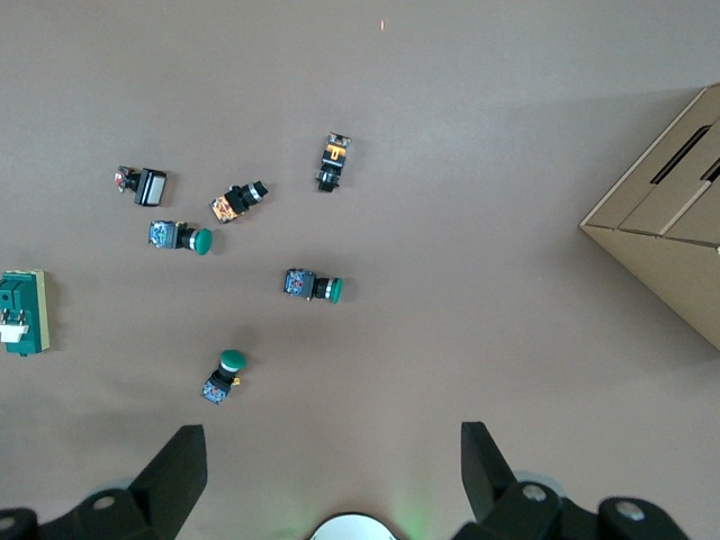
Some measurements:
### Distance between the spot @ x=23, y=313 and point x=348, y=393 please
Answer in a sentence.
That's roughly 48.3cm.

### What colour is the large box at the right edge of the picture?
Tan or light brown

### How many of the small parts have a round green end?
Three

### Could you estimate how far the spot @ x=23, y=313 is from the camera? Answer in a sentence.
The spot @ x=23, y=313 sits about 61.6cm away.

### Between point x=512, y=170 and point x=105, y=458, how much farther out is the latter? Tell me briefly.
9.4cm farther.

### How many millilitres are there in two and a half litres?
There are 2,500 millilitres in two and a half litres.

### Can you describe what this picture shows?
It shows several small electrical-looking parts scattered on a plain grey surface, with a tan box on the right, a green block-shaped part on the left and black gripper fingers at the bottom.

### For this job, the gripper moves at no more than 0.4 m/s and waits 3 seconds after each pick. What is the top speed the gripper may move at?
0.4 m/s

